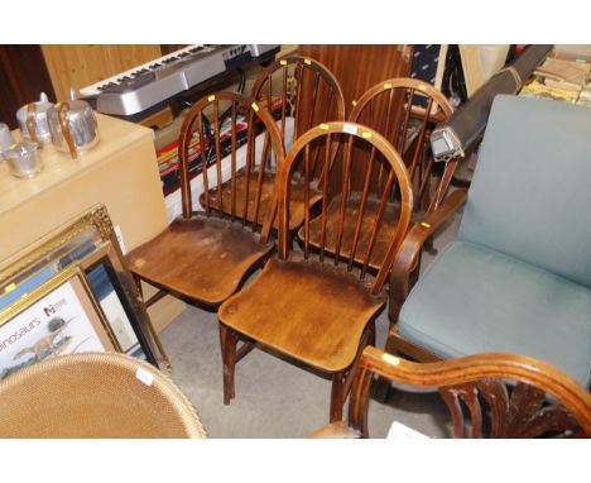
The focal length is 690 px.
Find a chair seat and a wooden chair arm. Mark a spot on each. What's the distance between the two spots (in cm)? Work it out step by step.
Chair seat: pixel (304, 312), depth ≈ 186.9 cm
Wooden chair arm: pixel (417, 244), depth ≈ 175.5 cm
Gap across the image ≈ 33.8 cm
Depth gap = 186.9 - 175.5 = 11.4 cm
Straight-line distance = sqrt(gap across the image^2 + depth gap^2) = sqrt(33.8^2 + 11.4^2) = 35.7 cm
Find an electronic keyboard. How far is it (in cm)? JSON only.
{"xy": [168, 77], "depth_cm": 231.3}
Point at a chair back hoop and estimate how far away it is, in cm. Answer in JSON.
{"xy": [390, 183], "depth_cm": 189.0}
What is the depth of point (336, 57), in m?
2.258
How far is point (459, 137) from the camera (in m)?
1.916
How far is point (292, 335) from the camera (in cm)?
180.6
